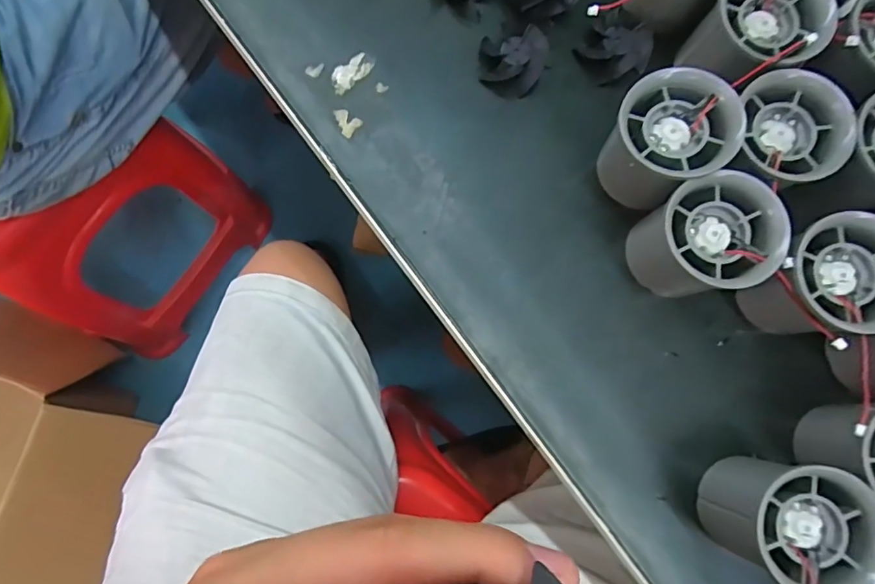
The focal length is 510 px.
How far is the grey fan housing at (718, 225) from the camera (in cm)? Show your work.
Opposite edges: (626, 238), (791, 237)
Actual span ~ 8.5 cm
Span in pixels = sqrt((791 - 626)**2 + (238 - 237)**2) = 165 px
Distance = focal length * actual span / span in pixels = 510 * 8.5 / 165 = 26.3 cm
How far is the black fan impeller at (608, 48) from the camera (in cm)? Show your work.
Opposite edges: (633, 21), (599, 85)
Actual span ~ 4.3 cm
Span in pixels = sqrt((633 - 599)**2 + (85 - 21)**2) = 72 px
Distance = focal length * actual span / span in pixels = 510 * 4.3 / 72 = 30.5 cm
